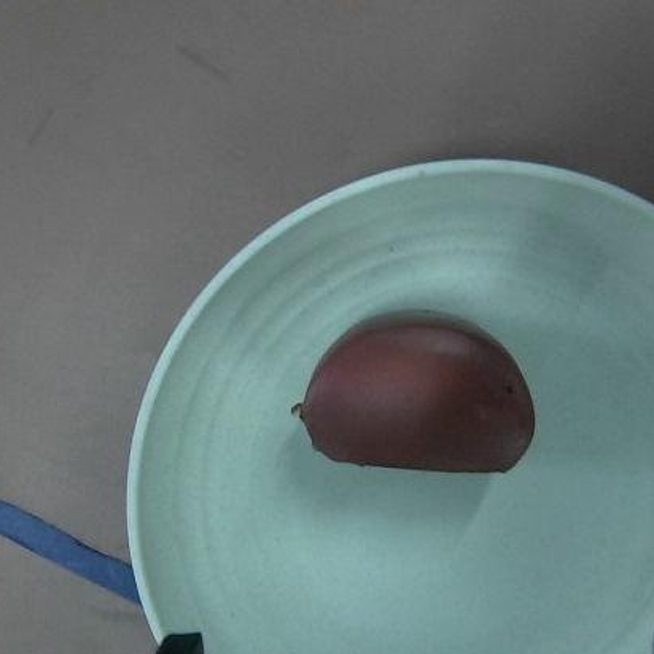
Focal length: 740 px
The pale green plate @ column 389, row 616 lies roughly 8 cm from the fingertips.
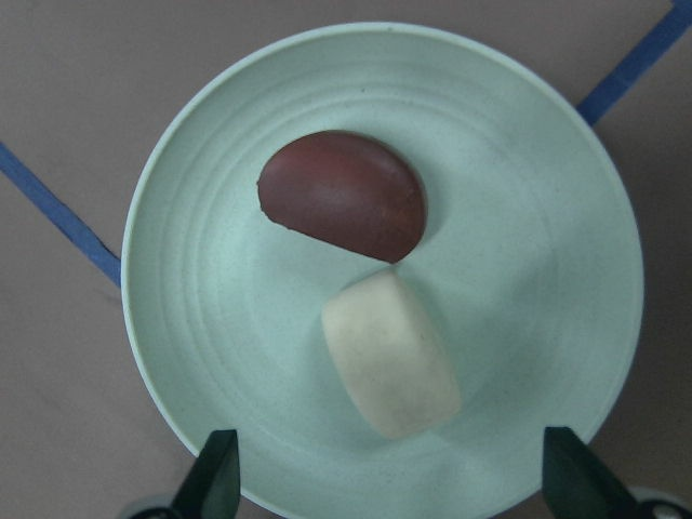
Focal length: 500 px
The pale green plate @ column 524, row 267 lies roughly 9 cm from the fingertips.
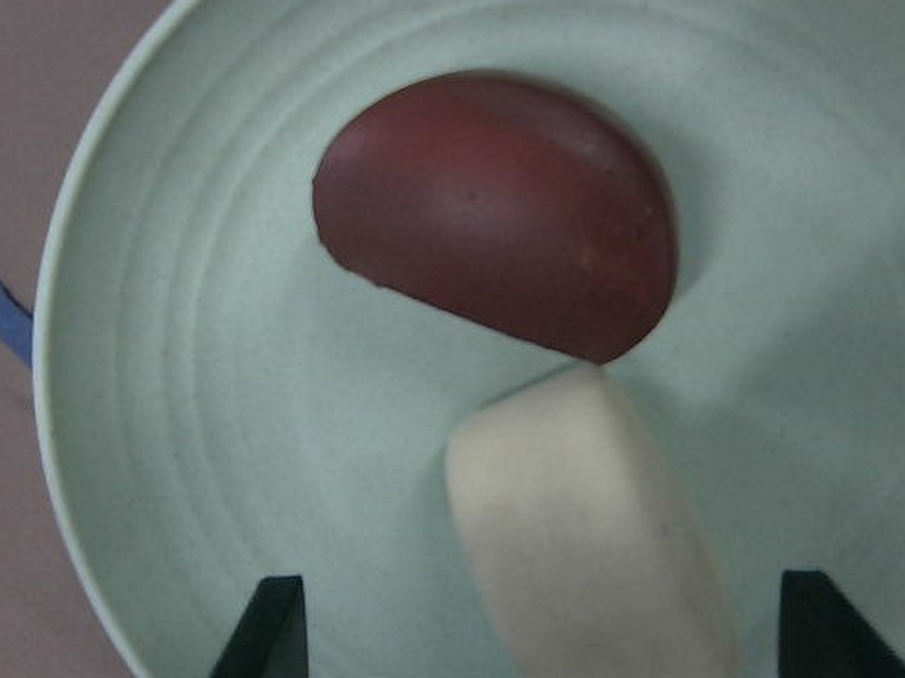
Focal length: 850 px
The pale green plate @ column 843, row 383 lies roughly 7 cm from the fingertips.
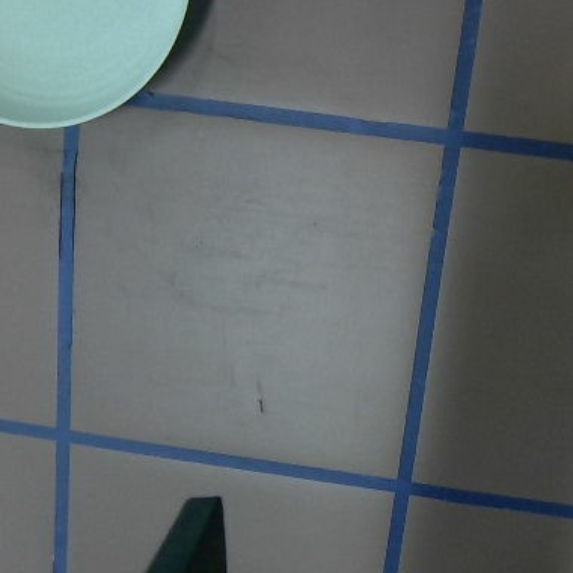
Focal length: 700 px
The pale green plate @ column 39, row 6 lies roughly 41 cm from the fingertips.
